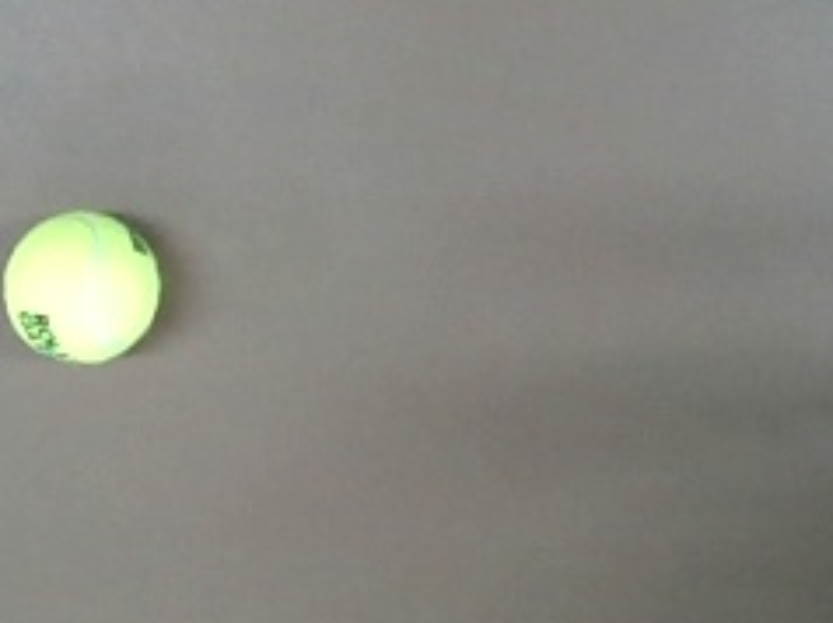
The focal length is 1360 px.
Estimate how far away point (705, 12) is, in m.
0.630
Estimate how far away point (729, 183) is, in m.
0.637
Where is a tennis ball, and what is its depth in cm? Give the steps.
Position in the image: (78, 271)
Endpoints: (27, 342), (136, 233)
Apparent span = √((136 − 27)² + (342 − 233)²) = 154 px
Actual span ≈ 6.7 cm
Distance = focal length × actual span ÷ apparent span = 1360 × 6.7 ÷ 154 = 59.2 cm
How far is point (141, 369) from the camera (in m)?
0.645
